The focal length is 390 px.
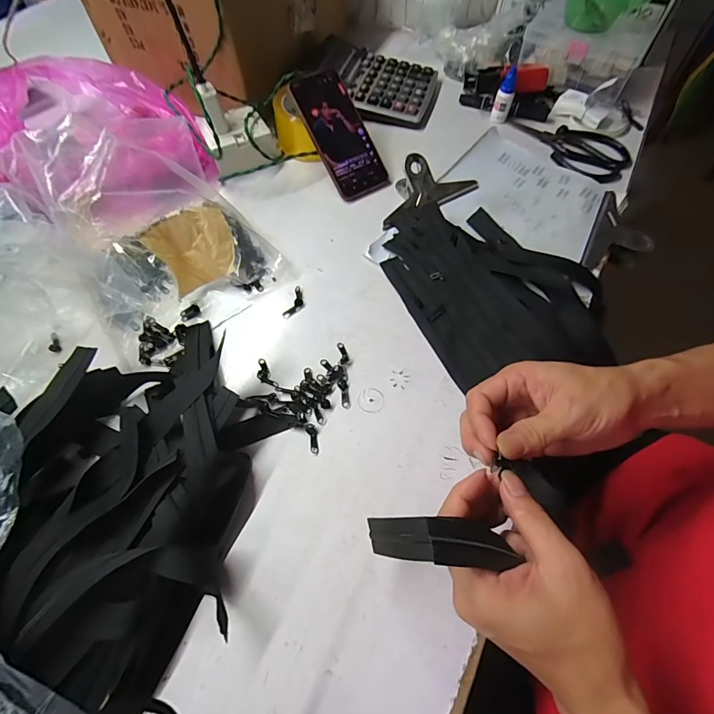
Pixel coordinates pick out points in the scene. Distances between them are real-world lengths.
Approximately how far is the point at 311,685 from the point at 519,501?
199 mm

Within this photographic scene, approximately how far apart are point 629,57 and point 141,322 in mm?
775

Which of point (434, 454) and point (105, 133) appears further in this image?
point (105, 133)

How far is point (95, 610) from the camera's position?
0.27 metres

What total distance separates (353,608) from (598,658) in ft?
0.55

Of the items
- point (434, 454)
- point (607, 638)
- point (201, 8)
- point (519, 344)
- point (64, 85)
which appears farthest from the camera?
point (64, 85)

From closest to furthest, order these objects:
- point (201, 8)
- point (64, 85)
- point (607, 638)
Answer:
point (607, 638) → point (201, 8) → point (64, 85)

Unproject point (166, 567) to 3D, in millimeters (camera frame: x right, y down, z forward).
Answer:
(-135, 150, 277)

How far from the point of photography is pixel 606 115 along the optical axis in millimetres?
604

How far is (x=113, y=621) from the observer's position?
0.28 m

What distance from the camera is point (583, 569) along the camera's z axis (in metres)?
0.22

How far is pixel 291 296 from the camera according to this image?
0.45m

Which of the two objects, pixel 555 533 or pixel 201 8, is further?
pixel 201 8

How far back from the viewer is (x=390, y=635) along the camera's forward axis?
0.29 metres

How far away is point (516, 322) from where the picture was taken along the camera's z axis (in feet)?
1.35

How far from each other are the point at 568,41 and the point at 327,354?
0.64m

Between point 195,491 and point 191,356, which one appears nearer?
point 195,491

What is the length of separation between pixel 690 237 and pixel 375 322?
1.99 metres

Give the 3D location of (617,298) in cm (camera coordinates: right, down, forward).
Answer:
(120.7, -27.4, 180.9)

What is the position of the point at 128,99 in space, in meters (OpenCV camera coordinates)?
(-0.327, -0.369, 0.558)

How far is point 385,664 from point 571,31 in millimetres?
862

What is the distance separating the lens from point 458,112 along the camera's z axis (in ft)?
2.12

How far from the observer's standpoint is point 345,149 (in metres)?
0.52
